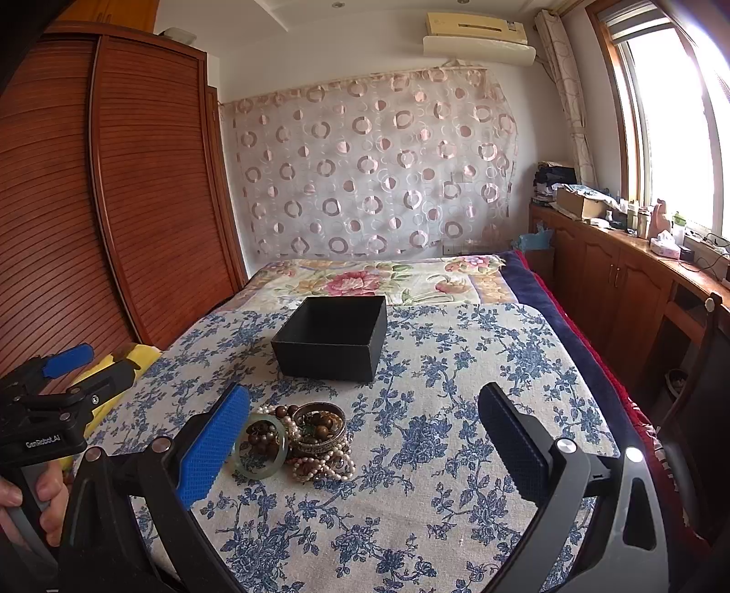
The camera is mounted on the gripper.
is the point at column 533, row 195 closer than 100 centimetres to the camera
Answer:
no
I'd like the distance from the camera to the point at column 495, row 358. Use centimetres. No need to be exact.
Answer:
about 34 centimetres
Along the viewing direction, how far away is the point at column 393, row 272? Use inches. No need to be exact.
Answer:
about 56 inches
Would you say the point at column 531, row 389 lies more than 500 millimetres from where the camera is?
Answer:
no
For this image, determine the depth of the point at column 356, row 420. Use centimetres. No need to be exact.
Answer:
about 29 centimetres
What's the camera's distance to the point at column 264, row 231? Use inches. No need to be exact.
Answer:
about 90 inches
